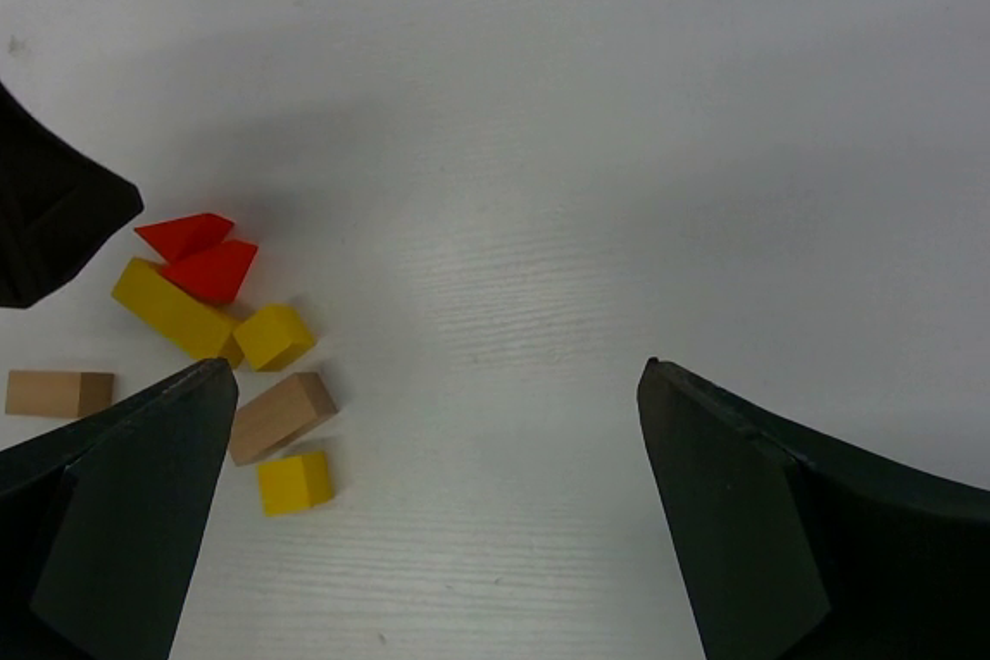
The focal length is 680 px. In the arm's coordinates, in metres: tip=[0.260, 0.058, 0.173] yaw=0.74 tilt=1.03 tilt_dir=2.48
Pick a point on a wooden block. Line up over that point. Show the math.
Wooden block: pixel (297, 404)
Going straight down, the gripper lands at: (538, 380)
Offset right in the picture ~ -0.110 m
Offset up in the picture ~ -0.011 m
Picture right, in the arm's axes = (cos(yaw), sin(yaw)) = (cos(0.74), sin(0.74)) = (0.738, 0.674)
Picture up, in the arm's axes = (-sin(yaw), cos(yaw)) = (-0.674, 0.738)
Move = offset right * picture right + offset up * picture up = -0.110 * (0.738, 0.674) + (-0.011) * (-0.674, 0.738) = (-0.074, -0.082) m
Goal = tip + move = (0.260, 0.058) + (-0.074, -0.082) = (0.186, -0.024) m
Length of the move = sqrt((-0.074)**2 + (-0.082)**2) = 0.110 m
Lined up already (within 0.02 m)? 0.110 >= 0.02, so no
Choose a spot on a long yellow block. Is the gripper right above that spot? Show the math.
Long yellow block: pixel (202, 330)
Going straight down, the gripper lands at: (538, 380)
Offset right in the picture ~ -0.163 m
Offset up in the picture ~ 0.026 m
Picture right, in the arm's axes = (cos(yaw), sin(yaw)) = (cos(0.74), sin(0.74)) = (0.738, 0.674)
Picture up, in the arm's axes = (-sin(yaw), cos(yaw)) = (-0.674, 0.738)
Move = offset right * picture right + offset up * picture up = -0.163 * (0.738, 0.674) + 0.026 * (-0.674, 0.738) = (-0.138, -0.091) m
Goal = tip + move = (0.260, 0.058) + (-0.138, -0.091) = (0.122, -0.033) m
Length of the move = sqrt((-0.138)**2 + (-0.091)**2) = 0.165 m
Lined up (within 0.02 m)? 0.165 >= 0.02, so no
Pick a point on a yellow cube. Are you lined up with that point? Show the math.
Yellow cube: pixel (294, 481)
Going straight down, the gripper lands at: (538, 380)
Offset right in the picture ~ -0.111 m
Offset up in the picture ~ -0.046 m
Picture right, in the arm's axes = (cos(yaw), sin(yaw)) = (cos(0.74), sin(0.74)) = (0.738, 0.674)
Picture up, in the arm's axes = (-sin(yaw), cos(yaw)) = (-0.674, 0.738)
Move = offset right * picture right + offset up * picture up = -0.111 * (0.738, 0.674) + (-0.046) * (-0.674, 0.738) = (-0.051, -0.109) m
Goal = tip + move = (0.260, 0.058) + (-0.051, -0.109) = (0.209, -0.051) m
Length of the move = sqrt((-0.051)**2 + (-0.109)**2) = 0.120 m
Lined up (within 0.02 m)? 0.120 >= 0.02, so no
